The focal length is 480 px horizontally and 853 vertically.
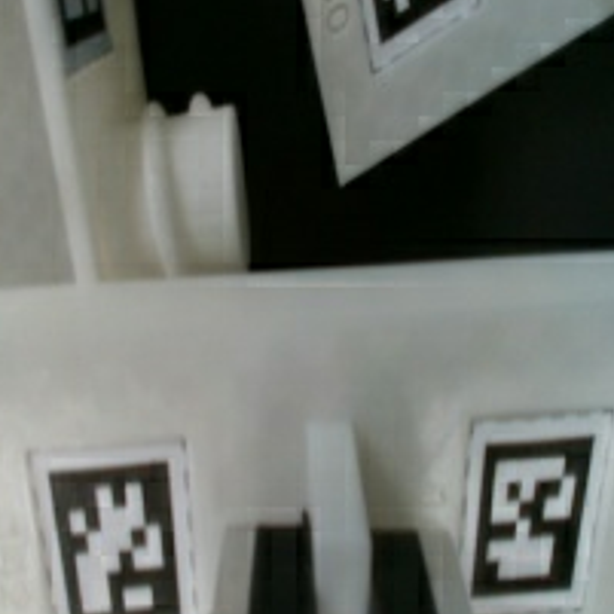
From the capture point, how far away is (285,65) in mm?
123

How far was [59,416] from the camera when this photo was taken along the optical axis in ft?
0.244

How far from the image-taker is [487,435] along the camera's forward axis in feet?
0.254

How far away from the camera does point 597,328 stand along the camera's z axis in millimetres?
74

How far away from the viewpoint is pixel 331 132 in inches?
4.56

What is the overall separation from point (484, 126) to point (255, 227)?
0.063 m

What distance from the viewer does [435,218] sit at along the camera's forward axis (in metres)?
0.133

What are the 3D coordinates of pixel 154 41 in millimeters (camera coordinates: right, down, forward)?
(-38, -37, 121)

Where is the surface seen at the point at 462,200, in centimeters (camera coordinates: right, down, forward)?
(4.3, -1.6, 13.3)

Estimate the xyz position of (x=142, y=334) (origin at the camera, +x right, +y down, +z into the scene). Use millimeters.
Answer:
(-25, 2, 72)

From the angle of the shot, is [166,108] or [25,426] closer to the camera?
[25,426]

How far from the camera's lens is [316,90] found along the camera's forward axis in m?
0.125

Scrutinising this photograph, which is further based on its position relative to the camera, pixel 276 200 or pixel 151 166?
pixel 276 200

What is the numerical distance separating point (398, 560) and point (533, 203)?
0.086 meters

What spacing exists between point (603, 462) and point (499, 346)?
2.2 centimetres

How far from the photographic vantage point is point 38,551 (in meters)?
0.079

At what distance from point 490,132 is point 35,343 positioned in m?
0.110

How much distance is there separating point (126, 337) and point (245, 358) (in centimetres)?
1.8

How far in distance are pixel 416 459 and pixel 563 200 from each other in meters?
0.082

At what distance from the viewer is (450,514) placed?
80 millimetres
